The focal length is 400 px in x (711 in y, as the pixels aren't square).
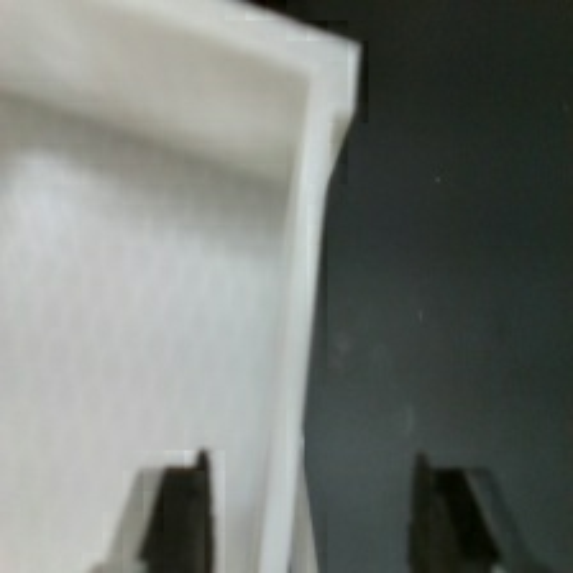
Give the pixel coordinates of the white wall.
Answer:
(287,333)

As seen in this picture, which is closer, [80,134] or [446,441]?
[80,134]

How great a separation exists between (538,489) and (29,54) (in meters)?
0.210

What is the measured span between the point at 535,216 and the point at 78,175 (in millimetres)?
156

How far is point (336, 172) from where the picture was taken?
5.01 inches

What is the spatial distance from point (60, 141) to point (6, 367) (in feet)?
0.161

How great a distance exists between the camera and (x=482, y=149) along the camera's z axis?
0.139m

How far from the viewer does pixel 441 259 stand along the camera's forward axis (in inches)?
5.73

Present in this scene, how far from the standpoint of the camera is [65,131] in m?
0.124

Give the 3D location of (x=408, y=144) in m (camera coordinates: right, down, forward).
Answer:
(0.039, -0.026, 0.135)

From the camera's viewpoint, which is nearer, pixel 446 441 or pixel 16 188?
pixel 16 188

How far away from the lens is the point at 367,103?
0.131 m

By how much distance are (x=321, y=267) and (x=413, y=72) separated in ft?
0.152

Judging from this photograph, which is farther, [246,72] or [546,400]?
[546,400]

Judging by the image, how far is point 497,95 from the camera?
0.445ft

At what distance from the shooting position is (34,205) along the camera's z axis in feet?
0.416

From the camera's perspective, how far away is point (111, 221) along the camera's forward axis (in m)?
0.131

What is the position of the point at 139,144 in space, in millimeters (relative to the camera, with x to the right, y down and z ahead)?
(-47, -24, 127)
